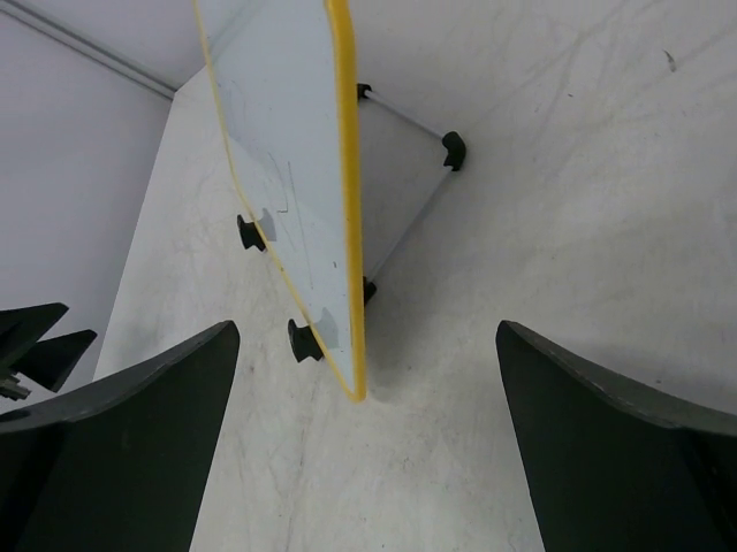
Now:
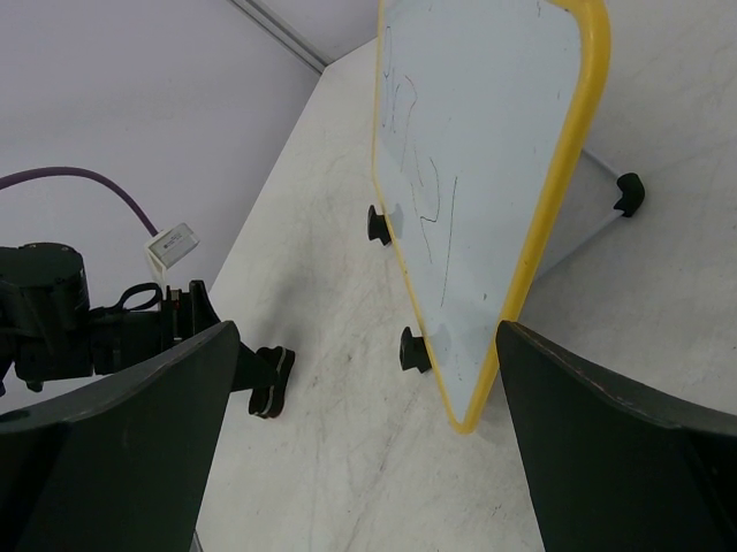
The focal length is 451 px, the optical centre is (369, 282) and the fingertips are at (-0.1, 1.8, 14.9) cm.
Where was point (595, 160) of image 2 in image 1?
[422, 127]
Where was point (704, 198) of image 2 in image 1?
[510, 139]
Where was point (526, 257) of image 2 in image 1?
[347, 214]
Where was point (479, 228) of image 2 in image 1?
[315, 202]
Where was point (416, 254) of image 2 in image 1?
[284, 249]
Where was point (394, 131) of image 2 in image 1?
[238, 138]
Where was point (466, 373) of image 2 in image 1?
[344, 342]
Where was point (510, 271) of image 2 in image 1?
[343, 232]
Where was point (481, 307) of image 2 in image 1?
[336, 275]
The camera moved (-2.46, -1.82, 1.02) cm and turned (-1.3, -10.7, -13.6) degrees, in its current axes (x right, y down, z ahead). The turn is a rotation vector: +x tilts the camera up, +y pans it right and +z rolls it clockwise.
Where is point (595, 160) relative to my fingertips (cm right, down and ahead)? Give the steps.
In image 1: (422, 127)
Lens distortion: small
With the camera's turn undone = (422, 127) rotated by (1.3, 10.7, 13.6) degrees = (549, 136)
Shift in x = 549 - 595 = -46 px
Pixels from centre = 549 - 369 = 180 px
Depth = (focal length × move right - pixels from centre × move ahead) / shift = (451 × (-2.46) - 180 × 1.02) / (-46) = (-1109.46 - 183.6) / (-46) = -1293.06 / (-46) = 28.1 cm
Right of the camera ≈ 14.3 cm
Down from the camera ≈ -7.6 cm
Offset = (right, down, depth) - fingertips = (14.3, -7.6, 28.1) - (-0.1, 1.8, 14.9) = (14.4, -9.4, 13.2) cm
If I closed now, would that point be between the fingertips? no
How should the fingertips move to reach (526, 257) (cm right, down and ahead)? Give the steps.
In image 1: (347, 214)
Lens distortion: small
With the camera's turn undone = (347, 214) rotated by (1.3, 10.7, 13.6) degrees = (449, 209)
Shift in x = 449 - 526 = -77 px
Pixels from centre = 449 - 369 = 80 px
Depth = (focal length × move right - pixels from centre × move ahead) / shift = (451 × (-2.46) - 80 × 1.02) / (-77) = (-1109.46 - 81.6) / (-77) = -1191.06 / (-77) = 15.5 cm
Right of the camera = (x - centre x) × depth / focal length = (526 - 369) × 15.5 / 451 = 5.4 cm
Down from the camera = (y - centre y) × depth / focal length = (257 - 282) × 15.5 / 451 = -0.9 cm
Offset = (right, down, depth) - fingertips = (5.4, -0.9, 15.5) - (-0.1, 1.8, 14.9) = (5.5, -2.7, 0.6) cm
If I closed now, would that point be between the fingertips? no
